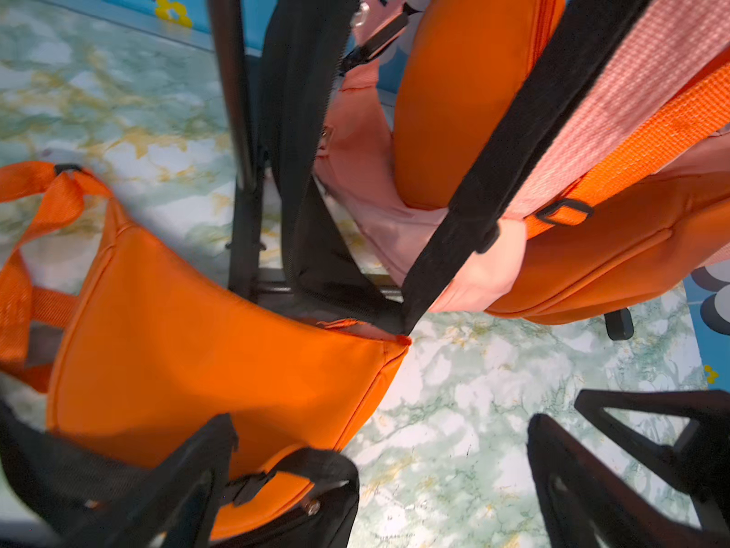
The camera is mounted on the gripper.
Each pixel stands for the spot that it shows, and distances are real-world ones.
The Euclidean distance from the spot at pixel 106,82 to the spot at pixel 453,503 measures 55.6 centimeters.
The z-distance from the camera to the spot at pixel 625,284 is 19.0 centimeters.
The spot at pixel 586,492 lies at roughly 6.2 centimeters from the camera.
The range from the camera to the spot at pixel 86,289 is 24.4 centimeters.
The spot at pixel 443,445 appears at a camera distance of 36.5 centimeters.
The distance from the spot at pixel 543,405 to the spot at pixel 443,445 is 16.6 centimeters.
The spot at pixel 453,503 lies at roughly 35.6 centimeters from the camera.
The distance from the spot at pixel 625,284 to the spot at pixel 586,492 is 18.0 centimeters.
